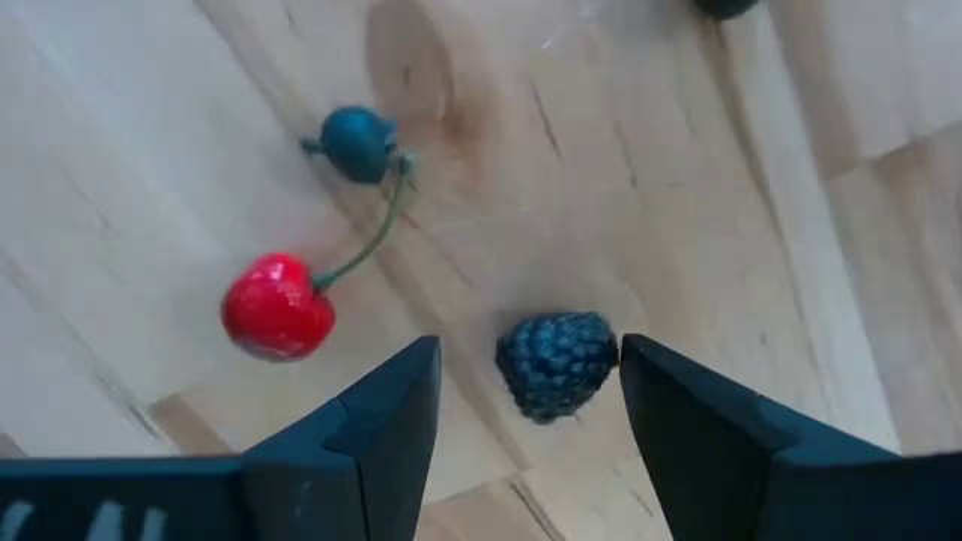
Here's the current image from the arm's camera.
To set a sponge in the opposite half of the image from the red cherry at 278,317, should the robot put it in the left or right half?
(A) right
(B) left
(A) right
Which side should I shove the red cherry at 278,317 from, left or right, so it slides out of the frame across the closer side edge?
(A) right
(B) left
(A) right
